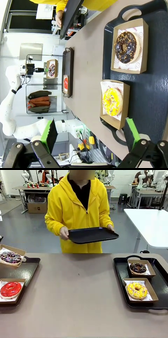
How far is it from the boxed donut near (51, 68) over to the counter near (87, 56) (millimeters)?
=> 351 mm.
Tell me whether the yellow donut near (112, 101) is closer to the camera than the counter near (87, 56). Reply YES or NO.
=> YES.
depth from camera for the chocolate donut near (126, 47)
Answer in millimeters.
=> 332 mm.
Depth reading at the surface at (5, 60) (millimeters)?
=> 3795 mm.
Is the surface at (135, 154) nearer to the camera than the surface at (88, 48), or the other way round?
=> The surface at (135, 154).
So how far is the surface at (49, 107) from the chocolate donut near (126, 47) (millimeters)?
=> 4162 mm.
